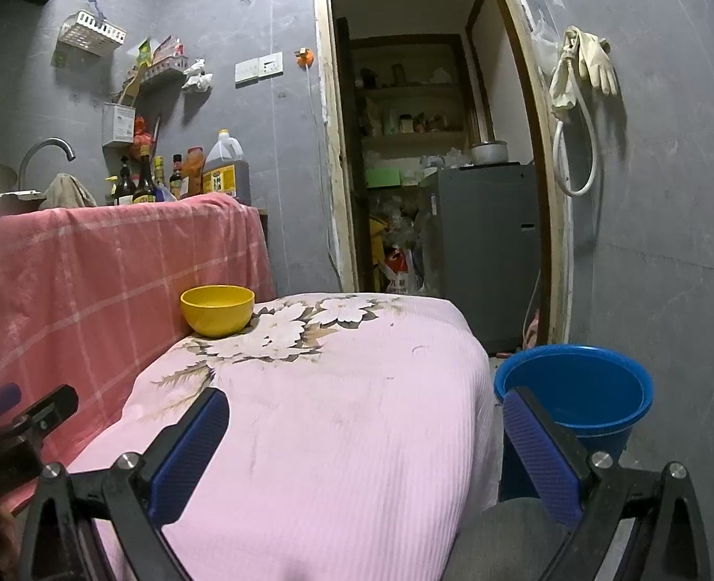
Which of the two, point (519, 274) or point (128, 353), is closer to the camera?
point (128, 353)

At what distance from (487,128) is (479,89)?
1.002 ft

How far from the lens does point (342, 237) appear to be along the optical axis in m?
0.96

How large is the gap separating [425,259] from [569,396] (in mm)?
1297

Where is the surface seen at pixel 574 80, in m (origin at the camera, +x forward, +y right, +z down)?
(0.620, 0.629, -0.620)

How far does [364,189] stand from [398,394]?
170.0 cm

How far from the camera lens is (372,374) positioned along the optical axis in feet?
1.10

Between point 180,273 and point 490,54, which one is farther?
point 490,54

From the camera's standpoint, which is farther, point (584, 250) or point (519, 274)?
point (519, 274)

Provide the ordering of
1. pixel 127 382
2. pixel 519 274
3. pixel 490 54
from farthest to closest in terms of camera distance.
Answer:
pixel 490 54 > pixel 519 274 > pixel 127 382

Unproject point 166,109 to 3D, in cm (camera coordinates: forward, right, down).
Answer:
(91.0, -71.7, -68.6)

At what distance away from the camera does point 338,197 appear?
0.94m

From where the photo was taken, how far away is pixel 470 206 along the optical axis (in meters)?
1.24

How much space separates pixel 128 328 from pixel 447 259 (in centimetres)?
117.2

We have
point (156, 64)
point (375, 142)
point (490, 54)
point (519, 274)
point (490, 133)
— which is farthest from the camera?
point (375, 142)

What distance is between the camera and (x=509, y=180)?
1211 mm

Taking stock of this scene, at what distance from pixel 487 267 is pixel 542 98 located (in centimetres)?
73.7

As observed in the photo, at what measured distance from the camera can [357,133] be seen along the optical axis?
171.7 centimetres

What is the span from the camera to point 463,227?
126.1 centimetres

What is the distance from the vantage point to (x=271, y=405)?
0.977ft

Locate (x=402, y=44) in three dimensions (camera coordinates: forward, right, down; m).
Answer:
(1.845, 0.331, -1.830)

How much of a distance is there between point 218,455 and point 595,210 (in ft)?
3.74

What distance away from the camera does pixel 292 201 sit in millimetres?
947
